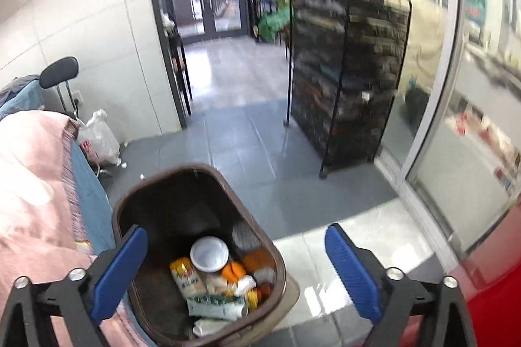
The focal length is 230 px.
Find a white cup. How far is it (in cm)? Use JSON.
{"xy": [209, 254], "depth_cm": 53.0}
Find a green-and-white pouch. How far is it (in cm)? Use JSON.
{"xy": [215, 307], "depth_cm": 38.9}
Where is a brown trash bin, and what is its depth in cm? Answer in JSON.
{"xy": [162, 180], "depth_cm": 40.6}
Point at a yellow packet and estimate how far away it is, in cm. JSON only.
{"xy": [186, 277], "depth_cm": 47.8}
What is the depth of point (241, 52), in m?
3.059
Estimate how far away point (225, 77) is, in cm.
235.6
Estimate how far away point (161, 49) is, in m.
1.062
